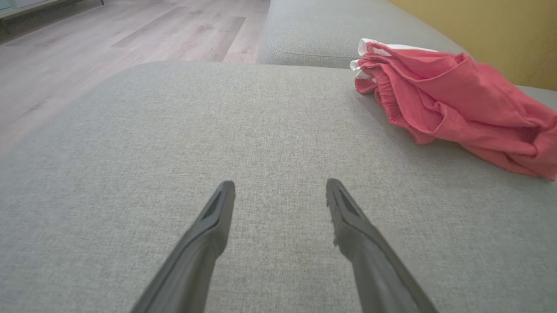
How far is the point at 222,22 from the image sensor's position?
1.938 meters

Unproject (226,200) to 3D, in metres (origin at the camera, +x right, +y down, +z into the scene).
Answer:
(-0.020, 0.018, 0.091)

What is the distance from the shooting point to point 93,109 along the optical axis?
0.262 m

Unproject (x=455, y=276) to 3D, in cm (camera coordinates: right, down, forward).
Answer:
(10.7, 7.3, 13.3)

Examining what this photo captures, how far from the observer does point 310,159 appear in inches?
7.73

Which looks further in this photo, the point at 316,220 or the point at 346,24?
the point at 346,24

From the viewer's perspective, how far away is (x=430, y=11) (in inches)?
33.27

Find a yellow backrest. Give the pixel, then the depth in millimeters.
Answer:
(498, 24), 560 millimeters

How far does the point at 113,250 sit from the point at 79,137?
0.147m

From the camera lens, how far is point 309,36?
0.556 metres

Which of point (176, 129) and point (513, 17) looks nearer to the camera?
point (176, 129)

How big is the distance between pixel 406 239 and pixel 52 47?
2.086m

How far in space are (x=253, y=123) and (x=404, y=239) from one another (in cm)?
16.2

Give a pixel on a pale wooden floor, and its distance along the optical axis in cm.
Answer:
(118, 32), 162.7 cm

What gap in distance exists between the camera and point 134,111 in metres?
0.254

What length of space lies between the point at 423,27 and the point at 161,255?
887 mm

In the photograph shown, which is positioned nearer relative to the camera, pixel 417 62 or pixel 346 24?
pixel 417 62

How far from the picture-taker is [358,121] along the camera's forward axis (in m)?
0.240

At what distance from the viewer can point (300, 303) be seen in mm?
122
